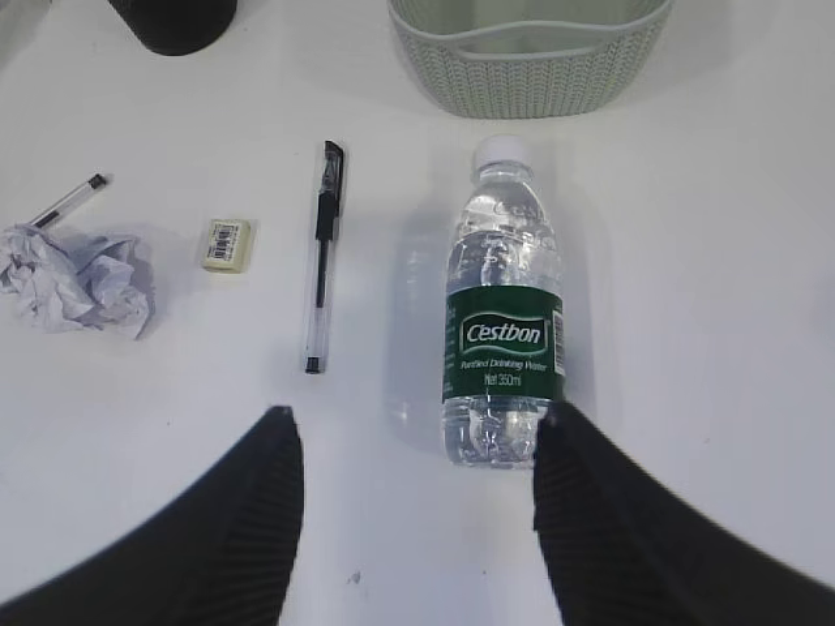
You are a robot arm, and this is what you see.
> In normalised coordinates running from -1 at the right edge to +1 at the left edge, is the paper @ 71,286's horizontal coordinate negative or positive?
positive
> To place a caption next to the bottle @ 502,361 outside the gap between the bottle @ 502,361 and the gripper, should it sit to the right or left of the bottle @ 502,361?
right
